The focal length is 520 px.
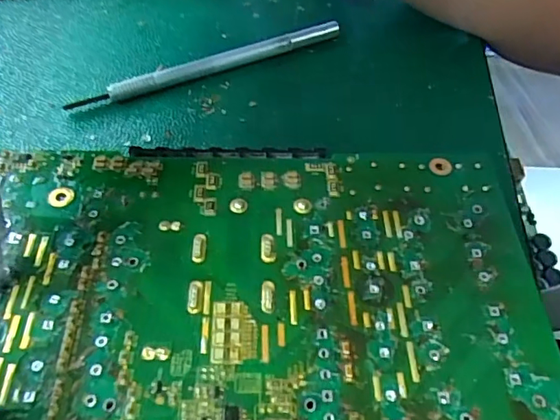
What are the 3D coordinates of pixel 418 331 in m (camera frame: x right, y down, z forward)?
(0.037, 0.033, 0.138)

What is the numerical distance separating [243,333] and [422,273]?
0.054 metres

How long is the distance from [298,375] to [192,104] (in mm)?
140

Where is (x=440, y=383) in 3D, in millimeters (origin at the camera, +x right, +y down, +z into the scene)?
(40, 43, 129)

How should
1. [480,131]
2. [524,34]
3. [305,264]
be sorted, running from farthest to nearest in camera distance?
[524,34] → [480,131] → [305,264]

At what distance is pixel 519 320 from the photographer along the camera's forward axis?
14.0 centimetres

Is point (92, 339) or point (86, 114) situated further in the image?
point (86, 114)

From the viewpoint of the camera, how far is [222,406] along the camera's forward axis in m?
0.123

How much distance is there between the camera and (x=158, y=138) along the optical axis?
21.8cm

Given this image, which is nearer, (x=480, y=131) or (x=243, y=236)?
(x=243, y=236)

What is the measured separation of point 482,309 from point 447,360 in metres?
0.019

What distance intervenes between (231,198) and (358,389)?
0.068 meters

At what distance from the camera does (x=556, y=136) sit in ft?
3.811

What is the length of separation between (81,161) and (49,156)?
11mm

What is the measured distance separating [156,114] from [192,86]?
23 mm

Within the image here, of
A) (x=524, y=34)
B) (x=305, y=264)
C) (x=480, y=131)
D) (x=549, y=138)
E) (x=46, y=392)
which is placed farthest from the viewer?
(x=549, y=138)

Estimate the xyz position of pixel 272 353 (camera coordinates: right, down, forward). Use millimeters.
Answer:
(-2, 37, 132)

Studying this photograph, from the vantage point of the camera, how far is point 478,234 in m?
0.157

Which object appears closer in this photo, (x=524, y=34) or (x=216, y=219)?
(x=216, y=219)

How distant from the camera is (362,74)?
24.6 centimetres

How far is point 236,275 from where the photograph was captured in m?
0.145

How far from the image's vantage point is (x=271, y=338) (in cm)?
13.5

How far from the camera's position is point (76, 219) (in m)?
0.154
